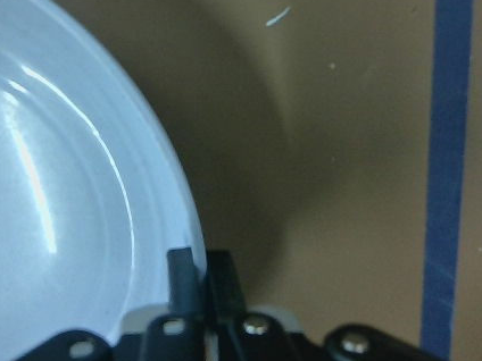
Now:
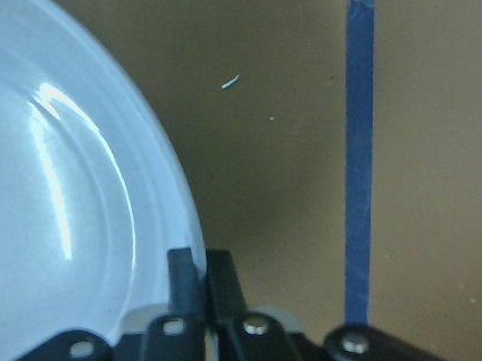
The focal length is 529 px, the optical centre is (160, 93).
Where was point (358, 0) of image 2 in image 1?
out of view
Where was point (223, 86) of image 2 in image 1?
[268, 23]
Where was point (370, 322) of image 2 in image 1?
[453, 335]
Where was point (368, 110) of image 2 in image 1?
[464, 52]
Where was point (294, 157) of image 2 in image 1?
[361, 117]
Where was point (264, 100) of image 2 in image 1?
[322, 41]
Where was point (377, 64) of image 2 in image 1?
out of view
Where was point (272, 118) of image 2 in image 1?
[332, 65]
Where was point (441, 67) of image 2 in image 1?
out of view
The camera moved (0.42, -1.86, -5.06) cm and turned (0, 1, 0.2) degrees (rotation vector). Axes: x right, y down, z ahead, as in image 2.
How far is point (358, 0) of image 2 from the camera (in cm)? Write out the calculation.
Match in image 1: out of view, so can't triangulate
Depth: about 19.3 cm
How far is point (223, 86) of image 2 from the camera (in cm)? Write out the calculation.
Match in image 1: (268, 23)
Lens distortion: small
With the camera's turn undone = (268, 23) rotated by (0, -1, -0.2) degrees = (258, 23)
Shift in y = 23 - 86 = -63 px
Pixels from centre = 23 - 93 = -70 px
Depth = (focal length * move down - pixels from centre * move ahead) / shift = (529 * (-1.86) - (-70) * (-5.06)) / (-63) = (-983.94 - 354.2) / (-63) = -1338.14 / (-63) = 21.2 cm
